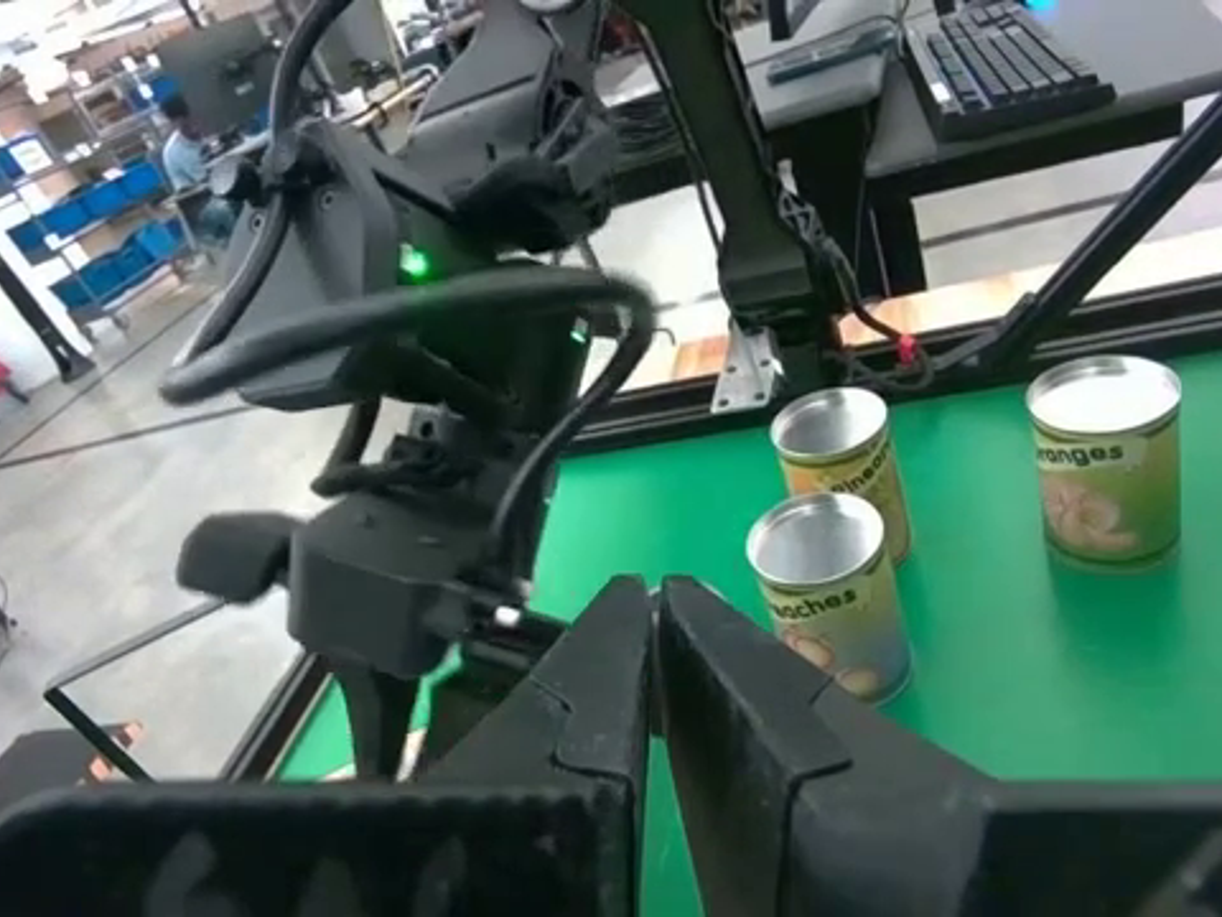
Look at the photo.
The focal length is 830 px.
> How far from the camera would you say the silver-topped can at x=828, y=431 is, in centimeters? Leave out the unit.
49.2
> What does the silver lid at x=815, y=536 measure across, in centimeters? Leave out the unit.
4.7
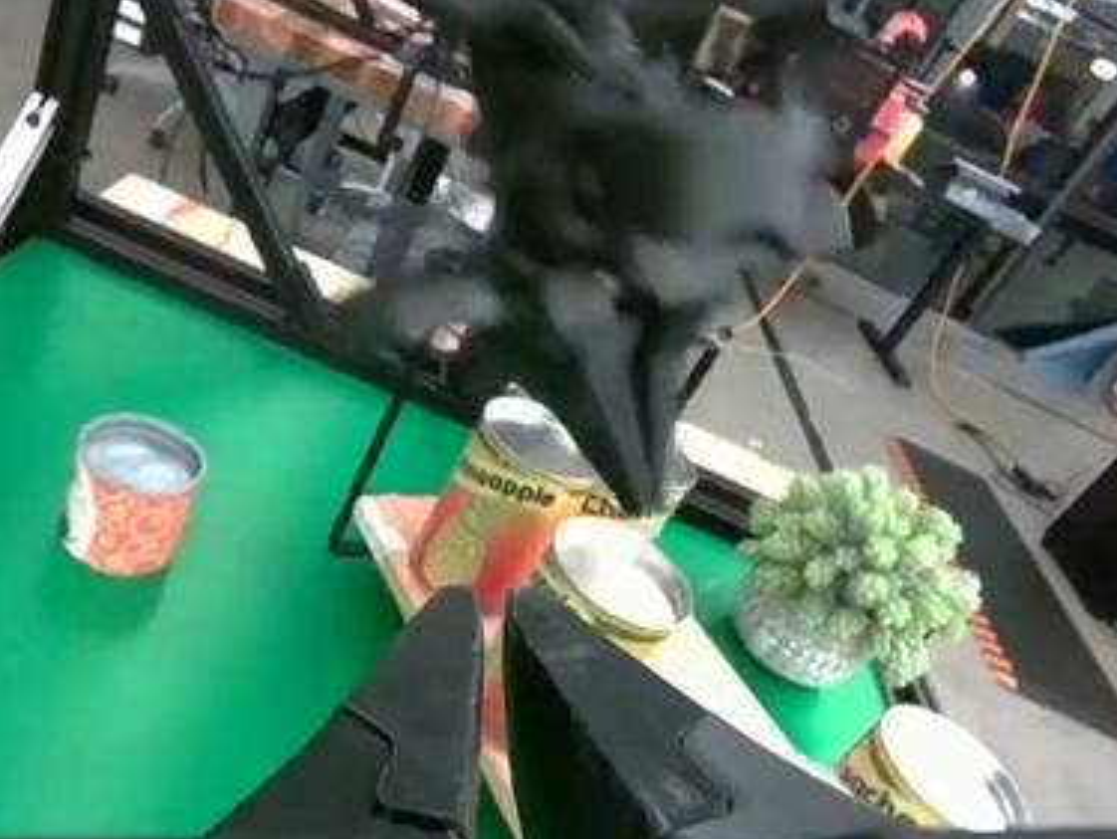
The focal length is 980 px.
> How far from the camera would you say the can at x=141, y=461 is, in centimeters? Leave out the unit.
50.1
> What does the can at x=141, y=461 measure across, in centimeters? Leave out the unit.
5.7
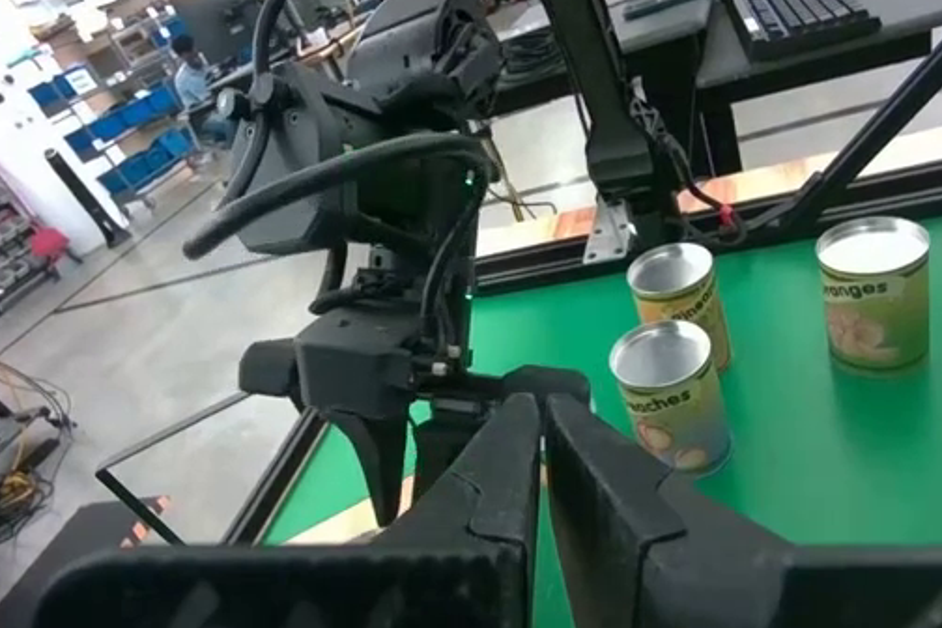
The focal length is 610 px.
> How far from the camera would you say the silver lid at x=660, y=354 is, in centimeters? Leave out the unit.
41.5
